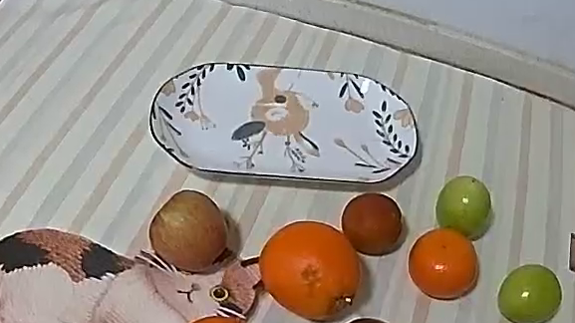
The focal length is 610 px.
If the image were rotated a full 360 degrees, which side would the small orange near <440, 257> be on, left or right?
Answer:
Right
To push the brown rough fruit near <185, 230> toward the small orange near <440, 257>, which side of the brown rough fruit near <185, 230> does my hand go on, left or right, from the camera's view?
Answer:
Left
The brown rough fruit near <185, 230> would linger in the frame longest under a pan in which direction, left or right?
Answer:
Left
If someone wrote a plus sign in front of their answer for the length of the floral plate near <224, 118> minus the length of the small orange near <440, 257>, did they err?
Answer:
No
